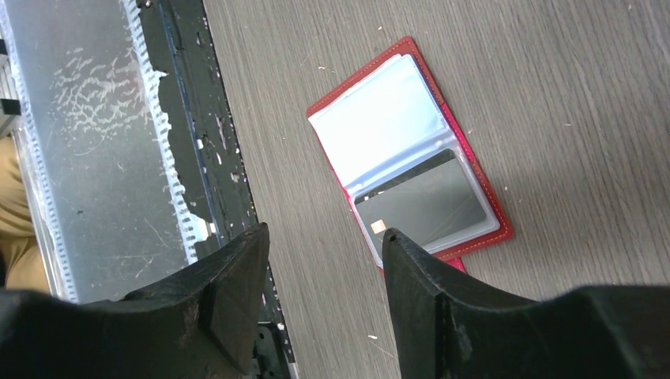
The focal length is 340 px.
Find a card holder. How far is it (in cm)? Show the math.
Position in the image: (412, 181)
Opposite edges: (357, 71), (450, 259)
Span in pixels = sqrt((450 - 357)^2 + (259 - 71)^2) = 210 px
Actual span: about 15.7 cm
Distance from the camera = focal length * actual span / span in pixels = 340 * 15.7 / 210 = 25.4 cm
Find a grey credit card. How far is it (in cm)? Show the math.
Position in the image: (424, 203)
Opposite edges: (369, 234), (469, 182)
Span in pixels = sqrt((469 - 369)^2 + (234 - 182)^2) = 113 px
Actual span: about 8.3 cm
Distance from the camera = focal length * actual span / span in pixels = 340 * 8.3 / 113 = 25.0 cm
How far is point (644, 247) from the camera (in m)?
0.192
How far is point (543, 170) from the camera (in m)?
0.213
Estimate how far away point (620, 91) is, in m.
0.189
